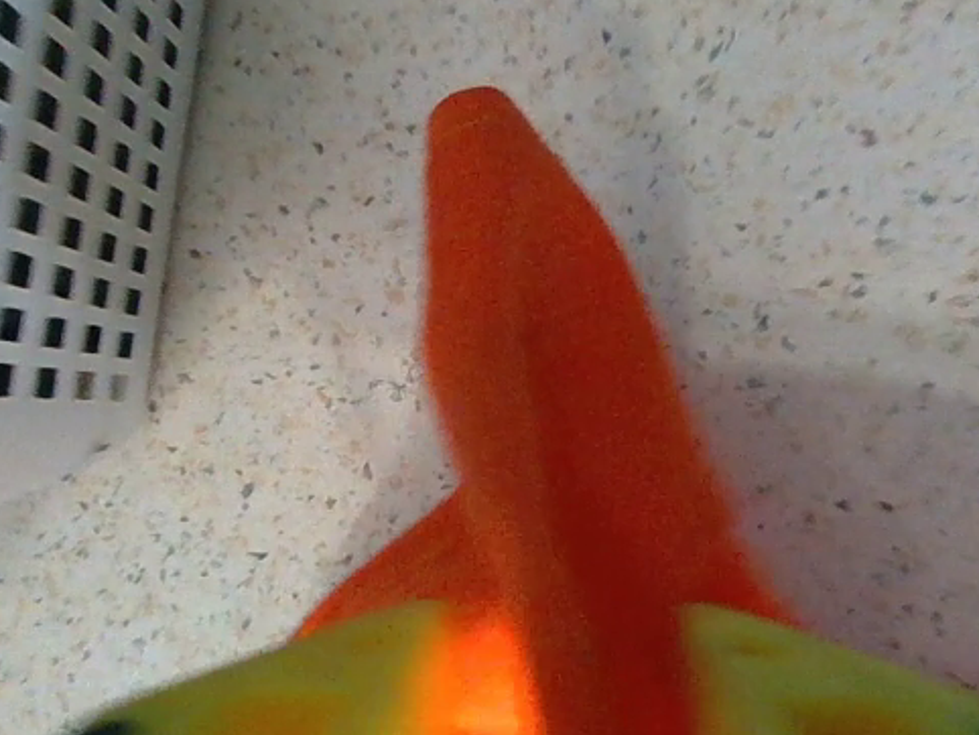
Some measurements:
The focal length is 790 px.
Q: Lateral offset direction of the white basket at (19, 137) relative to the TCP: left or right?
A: left
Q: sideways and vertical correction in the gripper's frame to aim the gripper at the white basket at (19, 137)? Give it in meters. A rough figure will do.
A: left by 0.10 m; up by 0.04 m
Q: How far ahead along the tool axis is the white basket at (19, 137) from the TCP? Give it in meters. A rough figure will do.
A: 0.08 m
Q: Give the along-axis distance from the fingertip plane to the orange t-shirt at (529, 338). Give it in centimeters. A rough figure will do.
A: 9 cm
